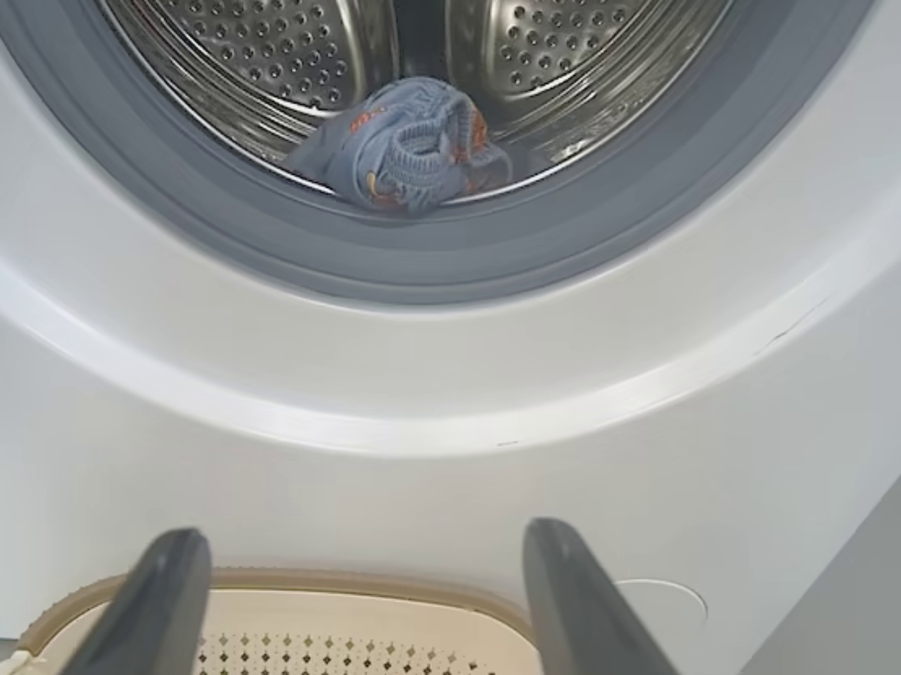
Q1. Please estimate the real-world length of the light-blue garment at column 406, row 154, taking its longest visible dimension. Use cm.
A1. About 8.8 cm

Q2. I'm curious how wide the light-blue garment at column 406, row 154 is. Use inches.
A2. About 2.4 in

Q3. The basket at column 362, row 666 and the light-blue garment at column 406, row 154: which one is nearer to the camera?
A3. The light-blue garment

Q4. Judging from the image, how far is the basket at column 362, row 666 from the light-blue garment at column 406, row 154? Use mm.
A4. About 294 mm

